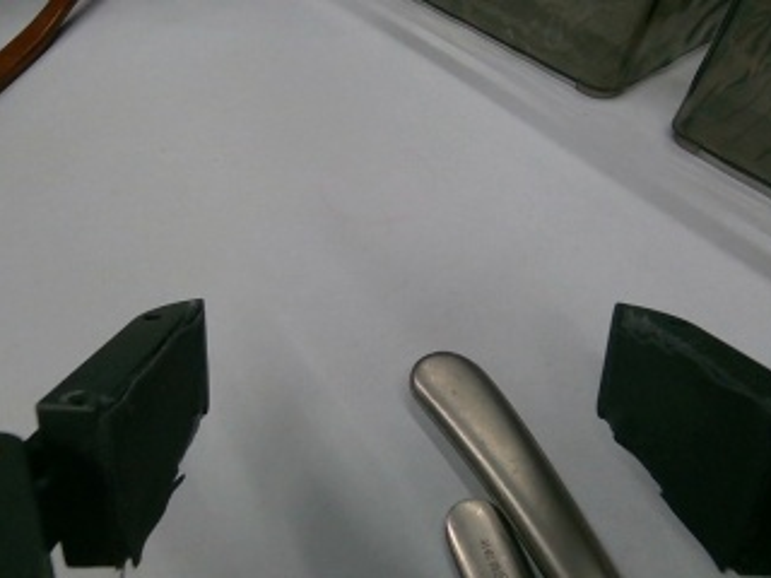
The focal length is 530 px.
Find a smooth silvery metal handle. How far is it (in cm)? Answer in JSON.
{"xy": [458, 396], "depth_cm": 12.5}
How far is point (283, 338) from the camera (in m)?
0.142
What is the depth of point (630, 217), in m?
0.160
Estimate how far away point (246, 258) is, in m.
0.161
